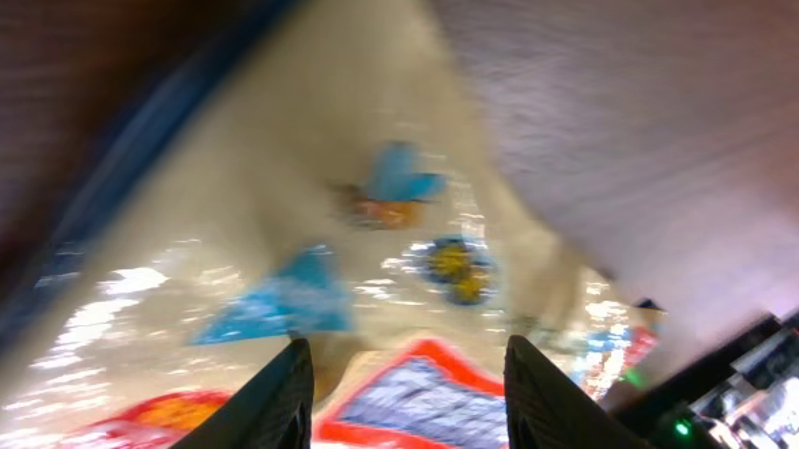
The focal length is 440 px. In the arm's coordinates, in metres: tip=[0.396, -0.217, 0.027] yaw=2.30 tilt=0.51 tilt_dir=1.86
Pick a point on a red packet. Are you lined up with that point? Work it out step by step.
Red packet: pixel (153, 426)
Spot straight below the gripper: (353, 263)
Offset right in the image ≈ -0.060 m
Offset up in the image ≈ -0.036 m
Image right, in the arm's axes = (cos(yaw), sin(yaw)) = (cos(2.30), sin(2.30)) = (-0.666, 0.746)
Image up, in the arm's axes = (-sin(yaw), cos(yaw)) = (-0.746, -0.666)
Move = offset right · image right + offset up · image up = -0.060 · (-0.666, 0.746) + (-0.036) · (-0.746, -0.666) = (0.067, -0.021) m
Target = tip + move = (0.396, -0.217) + (0.067, -0.021) = (0.463, -0.238) m
Length of the move = √(0.067² + (-0.021)²) = 0.070 m
Lined up (within 0.02 m)? 0.070 ≥ 0.02, so no
